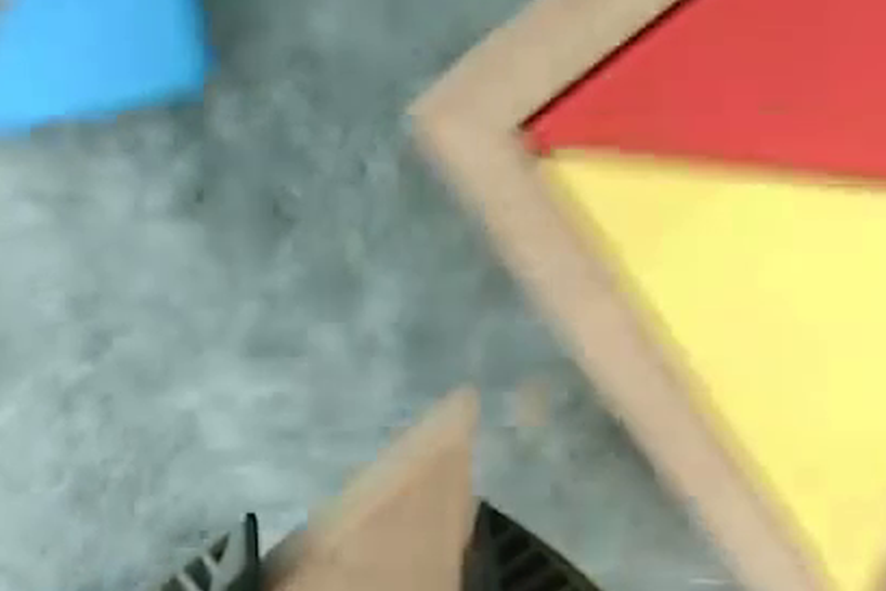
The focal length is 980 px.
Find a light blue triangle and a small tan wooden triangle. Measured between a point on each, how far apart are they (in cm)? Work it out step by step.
Light blue triangle: at (94, 16), depth ≈ 11.7 cm
Small tan wooden triangle: at (388, 581), depth ≈ 12.1 cm
Offset in the image plane ≈ 7.6 cm
Depth offset = 12.1 − 11.7 = 0.4 cm
Total distance = √(offset in the image plane² + depth offset²) = √(7.6² + 0.4²) = 7.6 cm
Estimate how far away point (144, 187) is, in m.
0.136
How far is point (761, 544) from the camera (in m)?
0.158
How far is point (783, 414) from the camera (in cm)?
14.6
